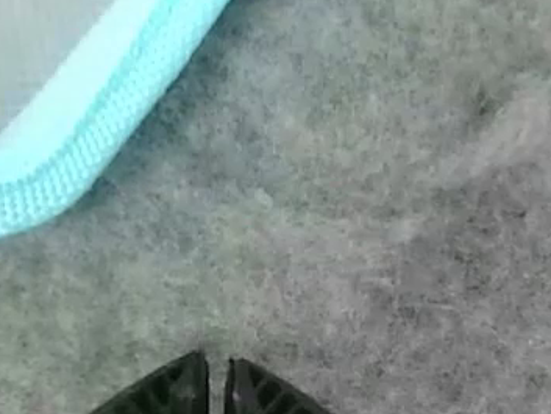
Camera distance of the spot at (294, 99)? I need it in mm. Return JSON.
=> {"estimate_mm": 141}
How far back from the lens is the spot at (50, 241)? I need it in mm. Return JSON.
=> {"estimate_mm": 128}
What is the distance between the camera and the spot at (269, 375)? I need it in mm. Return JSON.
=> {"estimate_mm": 120}
